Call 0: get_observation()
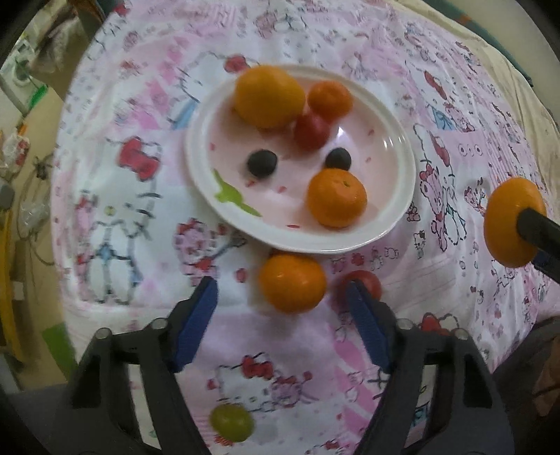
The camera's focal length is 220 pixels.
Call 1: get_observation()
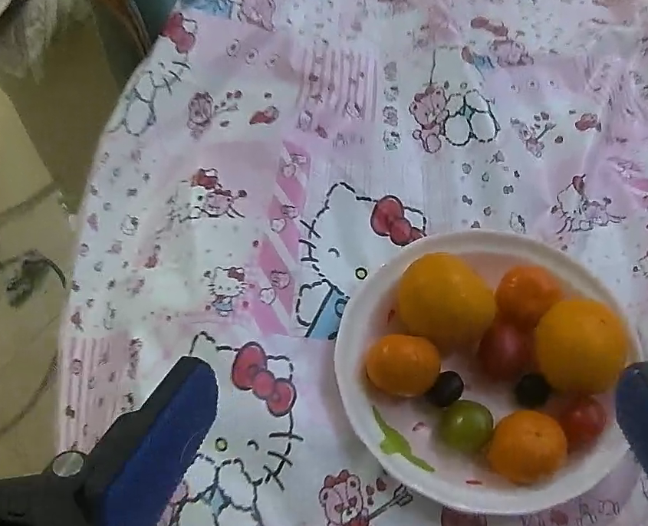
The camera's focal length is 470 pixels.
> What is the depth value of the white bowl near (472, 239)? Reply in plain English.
Around 32.3 cm.
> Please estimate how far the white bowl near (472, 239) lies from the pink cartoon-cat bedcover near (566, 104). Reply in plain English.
roughly 22.8 cm
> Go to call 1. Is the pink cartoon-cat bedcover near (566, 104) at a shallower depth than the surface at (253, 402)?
no
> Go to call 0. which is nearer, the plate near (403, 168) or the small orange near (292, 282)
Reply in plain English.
It's the small orange.
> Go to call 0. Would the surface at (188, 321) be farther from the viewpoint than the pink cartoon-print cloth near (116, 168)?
no
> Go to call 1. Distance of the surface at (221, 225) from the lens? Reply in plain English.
About 33.7 cm from the camera.
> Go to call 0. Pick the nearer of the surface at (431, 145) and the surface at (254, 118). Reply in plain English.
That would be the surface at (254, 118).
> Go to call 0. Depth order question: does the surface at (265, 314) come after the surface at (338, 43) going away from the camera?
no
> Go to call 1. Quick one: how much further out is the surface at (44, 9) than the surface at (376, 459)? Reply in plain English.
Roughly 29.3 cm farther from the camera.
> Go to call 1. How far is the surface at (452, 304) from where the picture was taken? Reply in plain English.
Depth: 26.8 cm.
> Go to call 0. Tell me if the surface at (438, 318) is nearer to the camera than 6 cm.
no
